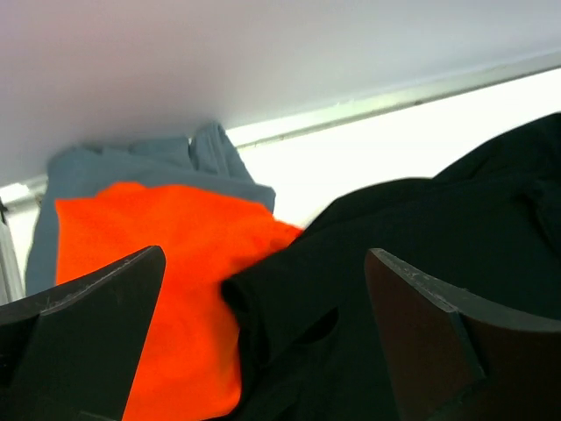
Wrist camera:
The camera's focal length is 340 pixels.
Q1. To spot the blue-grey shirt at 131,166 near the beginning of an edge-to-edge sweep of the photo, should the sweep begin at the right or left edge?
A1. left

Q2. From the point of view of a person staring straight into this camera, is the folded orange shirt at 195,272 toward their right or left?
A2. right

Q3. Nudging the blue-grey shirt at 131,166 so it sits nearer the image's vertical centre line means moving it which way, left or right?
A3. right

